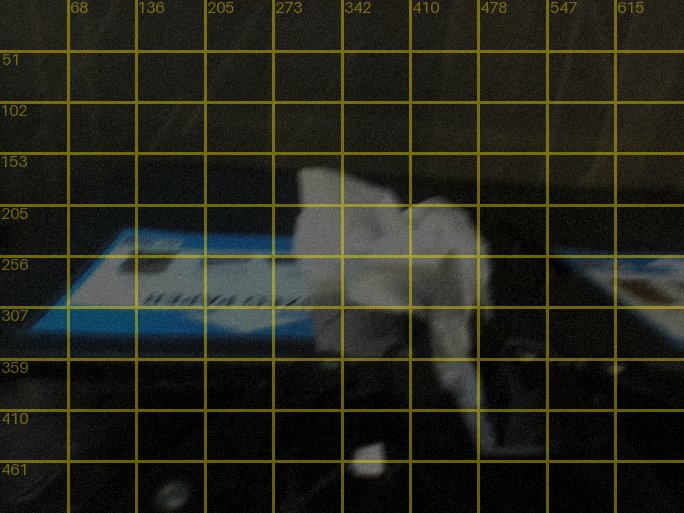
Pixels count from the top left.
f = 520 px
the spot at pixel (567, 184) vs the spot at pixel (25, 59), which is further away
The spot at pixel (567, 184).

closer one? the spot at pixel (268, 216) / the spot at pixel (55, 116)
The spot at pixel (268, 216).

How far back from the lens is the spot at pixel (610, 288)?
20.2 inches.

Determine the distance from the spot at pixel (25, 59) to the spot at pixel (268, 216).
22.3 inches.

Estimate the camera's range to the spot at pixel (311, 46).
36.0 inches.

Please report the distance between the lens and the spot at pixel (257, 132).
37.7 inches.

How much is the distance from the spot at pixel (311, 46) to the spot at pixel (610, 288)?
25.5 inches.

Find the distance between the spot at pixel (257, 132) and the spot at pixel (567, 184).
24.6 inches.

